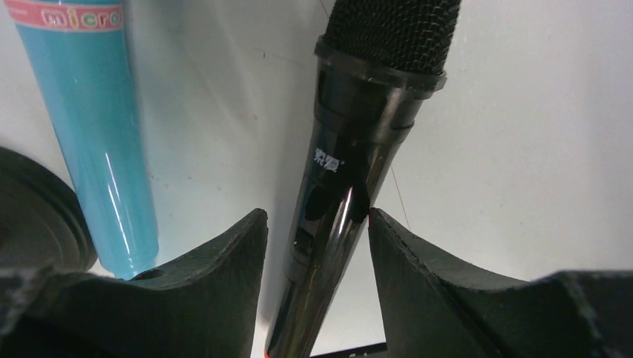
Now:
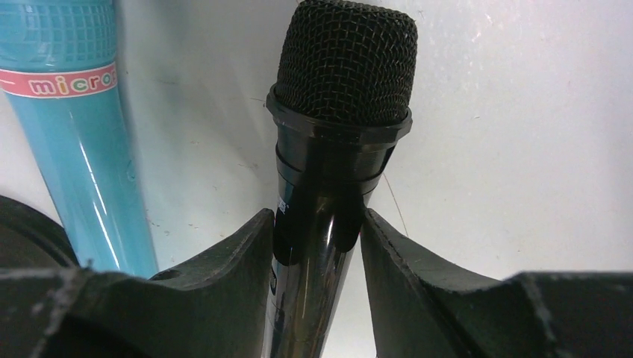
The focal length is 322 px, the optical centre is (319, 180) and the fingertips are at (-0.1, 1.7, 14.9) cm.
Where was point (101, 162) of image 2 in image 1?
[106, 103]
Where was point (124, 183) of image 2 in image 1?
[127, 129]
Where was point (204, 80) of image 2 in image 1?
[209, 29]
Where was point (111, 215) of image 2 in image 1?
[113, 166]
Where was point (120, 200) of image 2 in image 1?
[123, 149]
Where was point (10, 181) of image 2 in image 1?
[11, 132]
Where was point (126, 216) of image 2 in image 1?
[127, 168]
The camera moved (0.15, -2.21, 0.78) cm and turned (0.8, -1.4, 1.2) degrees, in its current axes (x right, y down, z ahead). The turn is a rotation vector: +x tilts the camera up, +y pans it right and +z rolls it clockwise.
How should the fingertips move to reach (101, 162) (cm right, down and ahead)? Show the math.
In image 1: (106, 103)
Lens distortion: small
With the camera's turn undone = (106, 103) rotated by (-0.8, 1.4, -1.2) degrees = (116, 113)
Disparity in y = 113 − 162 = -49 px
Pixels from centre = 113 − 180 = -67 px
Depth = (focal length × move down − pixels from centre × move ahead) / disparity = (322 × (-2.21) − (-67) × 0.78) / (-49) = (-711.62 − (-52.26)) / (-49) = -659.36 / (-49) = 13.5 cm
Right of the camera ≈ -9.3 cm
Down from the camera ≈ -0.8 cm
Offset = (right, down, depth) − fingertips = (-9.3, -0.8, 13.5) − (-0.1, 1.7, 14.9) = (-9.2, -2.5, -1.4) cm
Would closing now pinch that exact spot? no
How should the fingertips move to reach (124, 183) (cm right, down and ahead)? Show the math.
In image 1: (127, 129)
Lens distortion: small
With the camera's turn undone = (127, 129) rotated by (-0.8, 1.4, -1.2) degrees = (137, 138)
Disparity in y = 138 − 183 = -45 px
Pixels from centre = 138 − 180 = -42 px
Depth = (focal length × move down − pixels from centre × move ahead) / disparity = (322 × (-2.21) − (-42) × 0.78) / (-45) = (-711.62 − (-32.76)) / (-45) = -678.86 / (-45) = 15.1 cm
Right of the camera = (x − centre x) × depth / focal length = (124 − 319) × 15.1 / 322 = -9.1 cm
Down from the camera = (y − centre y) × depth / focal length = (183 − 180) × 15.1 / 322 = 0.1 cm
Offset = (right, down, depth) − fingertips = (-9.1, 0.1, 15.1) − (-0.1, 1.7, 14.9) = (-9.0, -1.6, 0.2) cm
Would closing now pinch that exact spot? no
